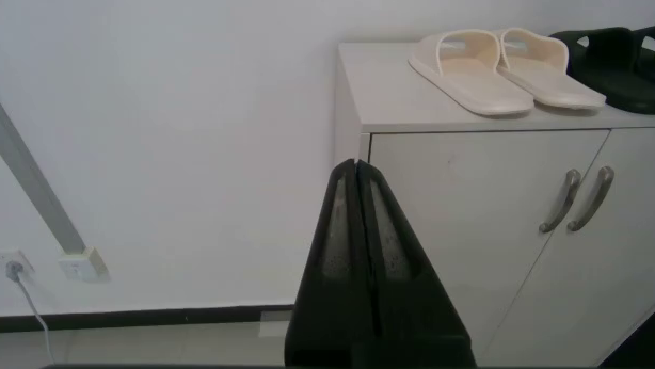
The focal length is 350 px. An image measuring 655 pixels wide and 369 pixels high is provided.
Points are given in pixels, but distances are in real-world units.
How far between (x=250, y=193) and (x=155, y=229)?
0.205 m

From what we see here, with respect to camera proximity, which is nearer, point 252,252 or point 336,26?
point 336,26

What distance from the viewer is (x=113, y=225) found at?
64.6 centimetres

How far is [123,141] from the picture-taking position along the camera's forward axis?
1.801 feet

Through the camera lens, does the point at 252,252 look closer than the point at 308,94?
No

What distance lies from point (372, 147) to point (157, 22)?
0.360 metres

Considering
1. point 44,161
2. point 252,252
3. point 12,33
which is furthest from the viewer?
point 252,252

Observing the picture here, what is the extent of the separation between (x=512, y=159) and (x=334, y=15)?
0.999 feet

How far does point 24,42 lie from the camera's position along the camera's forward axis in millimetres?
456

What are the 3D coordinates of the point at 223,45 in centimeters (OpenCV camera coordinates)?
(-14.5, -19.4, 48.2)

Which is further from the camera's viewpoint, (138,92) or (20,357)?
(20,357)

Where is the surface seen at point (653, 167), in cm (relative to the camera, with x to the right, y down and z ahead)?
(33.2, -1.7, 35.1)

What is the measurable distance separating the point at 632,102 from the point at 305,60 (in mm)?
378

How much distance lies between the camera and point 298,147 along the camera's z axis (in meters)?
0.581

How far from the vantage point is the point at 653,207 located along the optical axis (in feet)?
1.268

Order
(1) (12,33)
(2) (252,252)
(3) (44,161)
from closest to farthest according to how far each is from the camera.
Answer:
1. (1) (12,33)
2. (3) (44,161)
3. (2) (252,252)

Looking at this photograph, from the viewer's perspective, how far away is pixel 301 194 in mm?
637

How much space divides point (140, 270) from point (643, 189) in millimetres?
831

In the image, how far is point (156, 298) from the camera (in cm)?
77.9

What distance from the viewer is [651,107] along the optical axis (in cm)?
31.7

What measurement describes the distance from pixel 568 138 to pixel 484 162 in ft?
0.257

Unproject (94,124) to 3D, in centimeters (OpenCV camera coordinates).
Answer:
(-35.8, -9.3, 52.9)

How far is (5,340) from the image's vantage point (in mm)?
784
